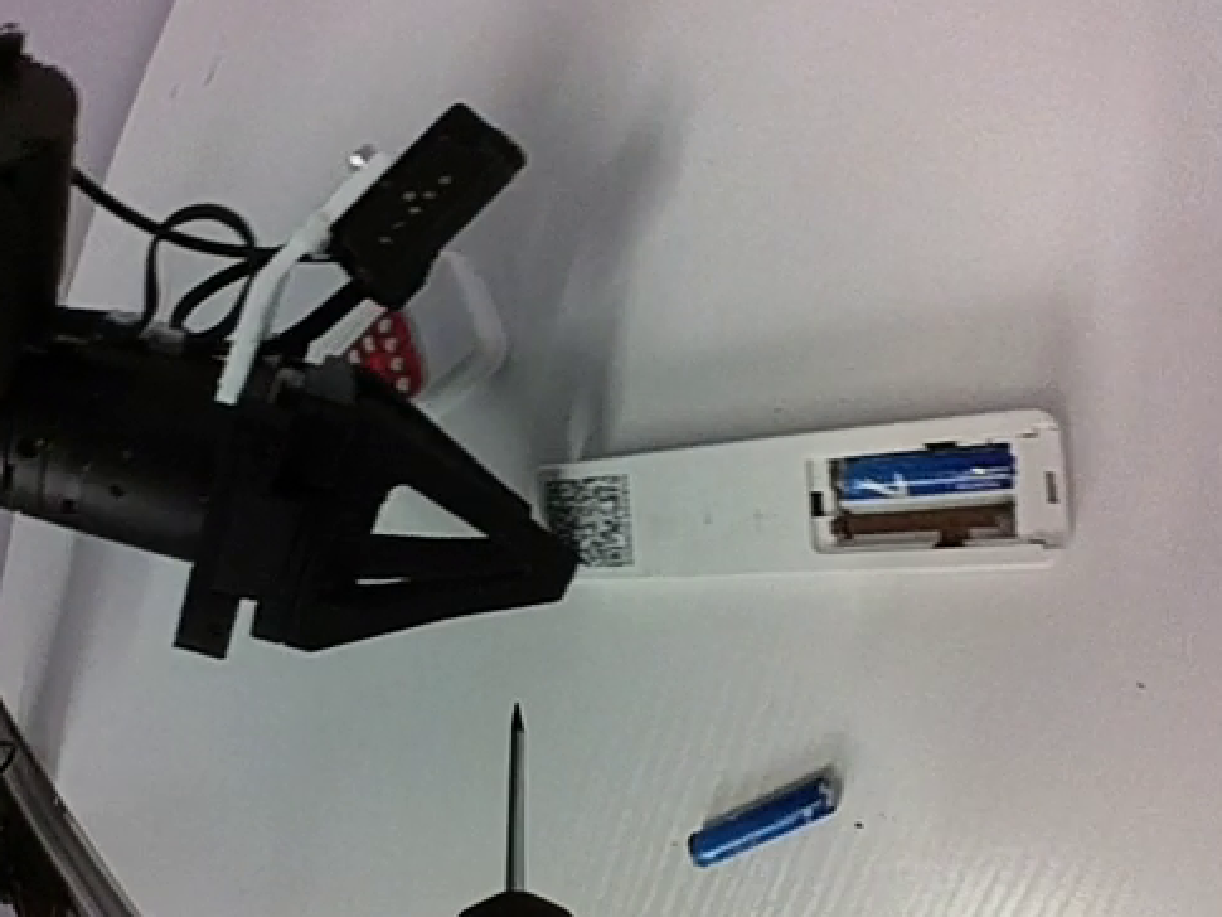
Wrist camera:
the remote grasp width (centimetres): 3
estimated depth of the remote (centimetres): 21
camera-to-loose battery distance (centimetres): 21
